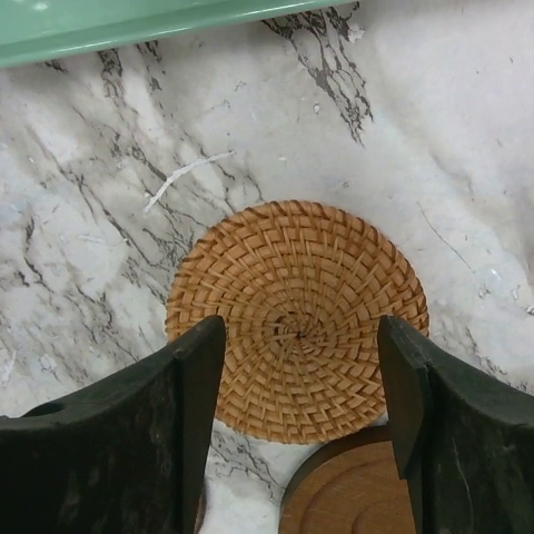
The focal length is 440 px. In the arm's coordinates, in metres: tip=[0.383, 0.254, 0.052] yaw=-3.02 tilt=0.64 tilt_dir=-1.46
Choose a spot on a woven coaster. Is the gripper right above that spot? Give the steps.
Woven coaster: pixel (300, 277)
Going straight down, the gripper lands at: (302, 298)
Error right in the picture ≈ -0.001 m
Error up in the picture ≈ 0.009 m
Picture right, in the arm's axes = (cos(yaw), sin(yaw)) = (cos(-3.02), sin(-3.02)) = (-0.993, -0.121)
Picture up, in the arm's axes = (-sin(yaw), cos(yaw)) = (0.121, -0.993)
Move = error right * picture right + error up * picture up = -0.001 * (-0.993, -0.121) + 0.009 * (0.121, -0.993) = (0.002, -0.009) m
New position = tip + move = (0.383, 0.254) + (0.002, -0.009) = (0.385, 0.245) m
Length of the move = sqrt(0.002^2 + (-0.009)^2) = 0.009 m
Lined up (within 0.02 m)? 0.009 < 0.02, so yes
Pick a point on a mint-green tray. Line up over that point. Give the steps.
Mint-green tray: pixel (6, 32)
Going straight down, the gripper lands at: (302, 298)
Error right in the picture ≈ -0.102 m
Error up in the picture ≈ 0.098 m
Picture right, in the arm's axes = (cos(yaw), sin(yaw)) = (cos(-3.02), sin(-3.02)) = (-0.993, -0.121)
Picture up, in the arm's axes = (-sin(yaw), cos(yaw)) = (0.121, -0.993)
Move = error right * picture right + error up * picture up = -0.102 * (-0.993, -0.121) + 0.098 * (0.121, -0.993) = (0.113, -0.085) m
New position = tip + move = (0.383, 0.254) + (0.113, -0.085) = (0.496, 0.169) m
Length of the move = sqrt(0.113^2 + (-0.085)^2) = 0.141 m
Lined up before the move (within 0.02 m)? 0.141 >= 0.02, so no
